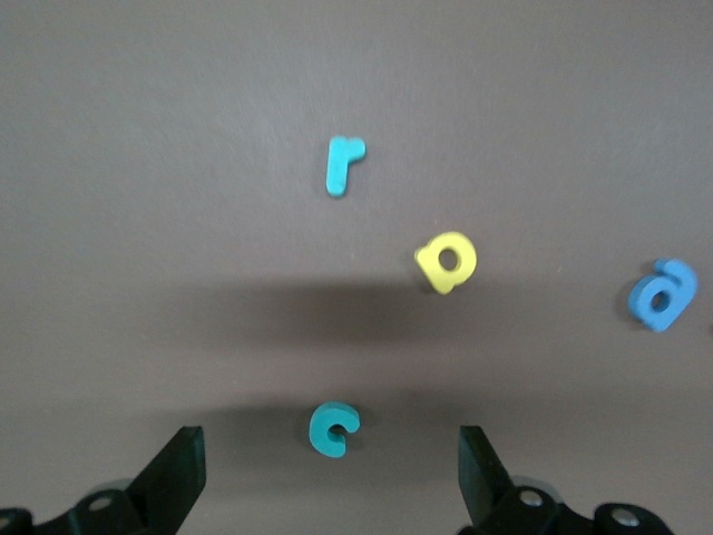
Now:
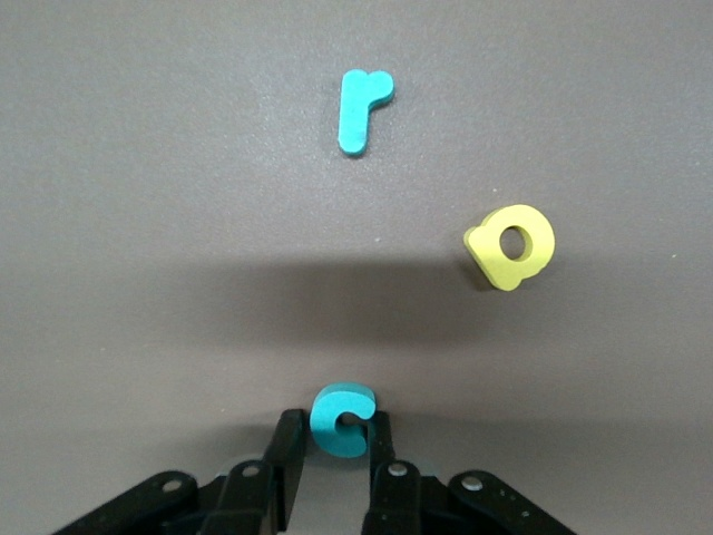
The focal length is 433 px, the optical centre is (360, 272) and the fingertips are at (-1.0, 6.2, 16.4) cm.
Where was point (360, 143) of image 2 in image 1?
[341, 187]
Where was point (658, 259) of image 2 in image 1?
[548, 271]
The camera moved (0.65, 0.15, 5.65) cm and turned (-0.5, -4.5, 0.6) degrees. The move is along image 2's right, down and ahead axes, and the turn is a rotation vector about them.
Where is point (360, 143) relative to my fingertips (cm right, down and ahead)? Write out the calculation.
Same point in image 1: (341, 187)
Lens distortion: small
Without the rotation = (341, 187) rotated by (0.5, 4.5, -0.6) degrees = (374, 183)
Disparity in y = 183 - 143 = 40 px
Pixels from centre = 183 - 272 = -89 px
Depth = (focal length × move down - pixels from centre × move ahead) / disparity = (433 × 0.15 - (-89) × 5.65) / 40 = (64.95 - (-502.85)) / 40 = 567.8 / 40 = 14.2 cm
Right of the camera = (x - centre x) × depth / focal length = (360 - 360) × 14.2 / 433 = 0.0 cm
Down from the camera = (y - centre y) × depth / focal length = (143 - 272) × 14.2 / 433 = -4.2 cm
Offset = (right, down, depth) - fingertips = (0.0, -4.2, 14.2) - (-1.0, 6.2, 16.4) = (1.0, -10.4, -2.2) cm
Between the fingers? no
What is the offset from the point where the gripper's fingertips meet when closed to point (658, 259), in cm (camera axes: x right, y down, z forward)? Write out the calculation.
Same point in image 1: (548, 271)
Lens distortion: small
Without the rotation = (548, 271) rotated by (0.5, 4.5, -0.6) degrees = (590, 265)
Disparity in x = 590 - 658 = -68 px
Pixels from centre = 590 - 360 = 230 px
Depth = (focal length × move right - pixels from centre × move ahead) / disparity = (433 × 0.65 - 230 × 5.65) / (-68) = (281.45 - 1299.5) / (-68) = -1018.05 / (-68) = 15.0 cm
Right of the camera ≈ 10.5 cm
Down from the camera ≈ -0.5 cm
Offset = (right, down, depth) - fingertips = (10.5, -0.5, 15.0) - (-1.0, 6.2, 16.4) = (11.5, -6.7, -1.4) cm
Between the fingers? no
